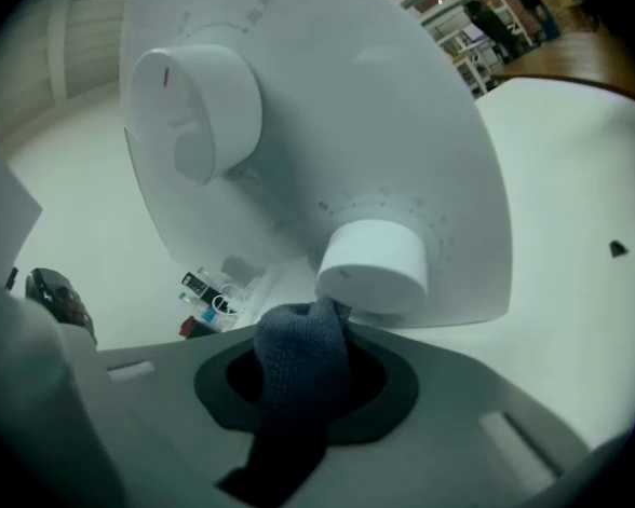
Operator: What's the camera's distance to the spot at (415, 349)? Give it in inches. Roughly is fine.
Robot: about 3 in
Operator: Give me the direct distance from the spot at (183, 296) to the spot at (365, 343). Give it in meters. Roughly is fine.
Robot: about 0.74 m
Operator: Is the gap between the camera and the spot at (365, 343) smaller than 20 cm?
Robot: yes
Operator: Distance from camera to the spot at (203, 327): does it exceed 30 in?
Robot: no
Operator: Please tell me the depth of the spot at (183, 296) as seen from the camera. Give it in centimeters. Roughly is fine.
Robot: about 54 cm
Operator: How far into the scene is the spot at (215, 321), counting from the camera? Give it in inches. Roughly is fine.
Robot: about 23 in
